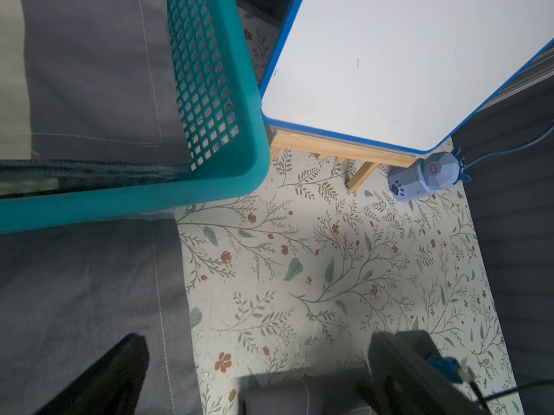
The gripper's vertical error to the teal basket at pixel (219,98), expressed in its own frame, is 7.7 centimetres up.
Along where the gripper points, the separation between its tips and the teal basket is 13.4 centimetres.
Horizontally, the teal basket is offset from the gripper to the left.
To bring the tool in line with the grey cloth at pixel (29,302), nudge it left.
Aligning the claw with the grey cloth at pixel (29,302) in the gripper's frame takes 14.4 centimetres left and 2.9 centimetres down.
